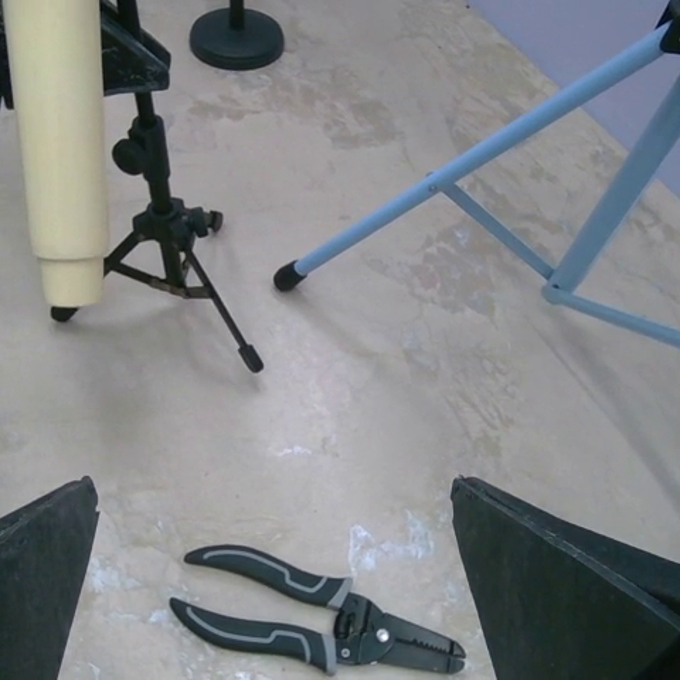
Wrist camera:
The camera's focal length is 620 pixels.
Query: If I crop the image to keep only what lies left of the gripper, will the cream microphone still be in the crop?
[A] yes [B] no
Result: A
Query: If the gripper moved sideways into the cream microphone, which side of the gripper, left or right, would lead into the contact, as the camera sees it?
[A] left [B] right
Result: A
